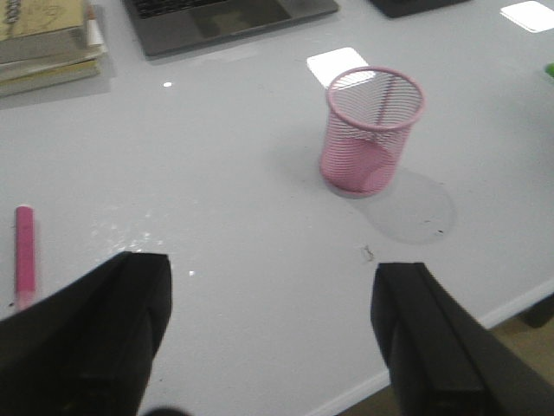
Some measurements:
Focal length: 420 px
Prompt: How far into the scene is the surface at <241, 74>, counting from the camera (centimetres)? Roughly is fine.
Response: The camera is 57 cm from the surface at <241, 74>.

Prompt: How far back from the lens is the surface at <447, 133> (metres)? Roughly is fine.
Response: The camera is 0.50 m from the surface at <447, 133>.

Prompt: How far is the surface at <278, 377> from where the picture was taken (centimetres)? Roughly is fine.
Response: I'd say 33 cm.

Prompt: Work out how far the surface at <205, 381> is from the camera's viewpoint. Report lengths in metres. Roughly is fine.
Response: Close to 0.33 m.

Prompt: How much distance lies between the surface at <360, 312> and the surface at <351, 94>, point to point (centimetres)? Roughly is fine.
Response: About 21 cm apart.

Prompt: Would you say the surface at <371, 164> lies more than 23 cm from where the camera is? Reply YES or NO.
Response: YES

